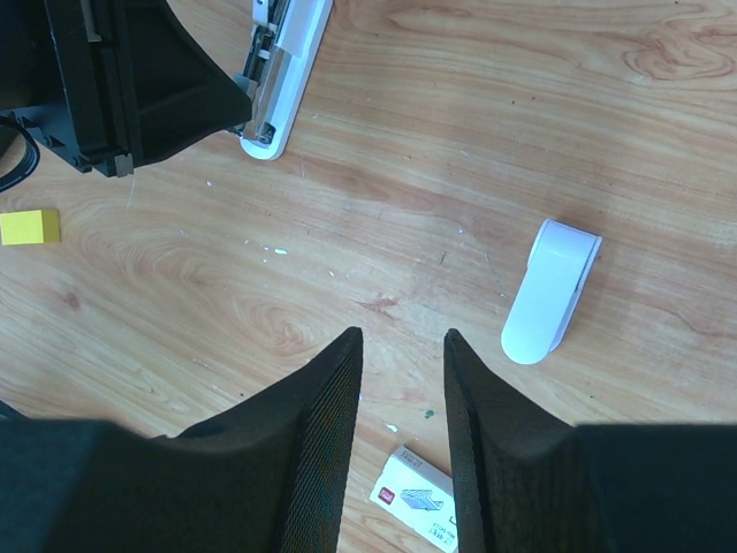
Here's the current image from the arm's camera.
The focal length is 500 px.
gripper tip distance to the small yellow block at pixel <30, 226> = 37.0cm
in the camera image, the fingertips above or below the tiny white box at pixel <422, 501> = above
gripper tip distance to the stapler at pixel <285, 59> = 19.9cm
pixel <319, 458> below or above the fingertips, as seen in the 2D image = below
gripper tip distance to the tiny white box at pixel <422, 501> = 15.5cm
